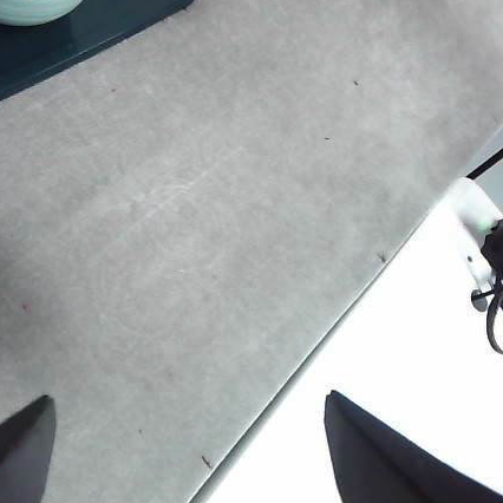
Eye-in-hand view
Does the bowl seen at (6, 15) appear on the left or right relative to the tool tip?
left
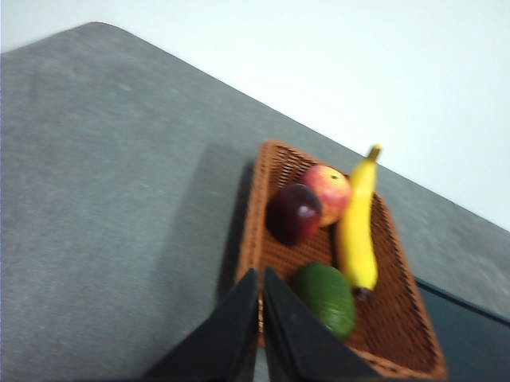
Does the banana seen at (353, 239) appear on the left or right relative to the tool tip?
right
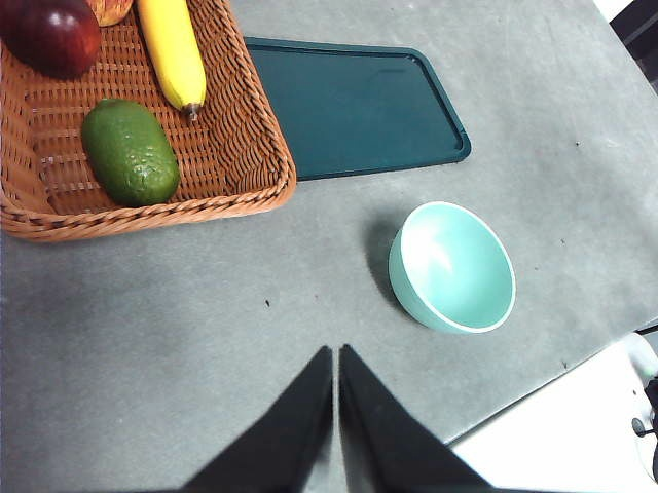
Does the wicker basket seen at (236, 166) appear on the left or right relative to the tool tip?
left
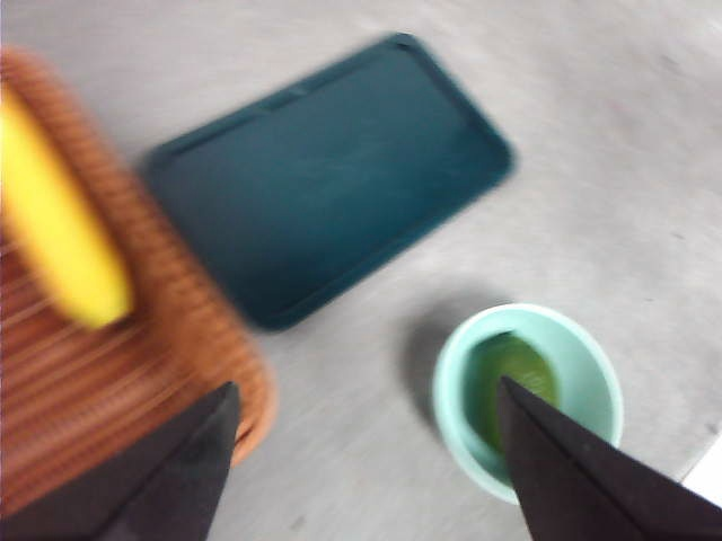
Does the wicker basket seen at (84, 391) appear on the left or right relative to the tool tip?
left
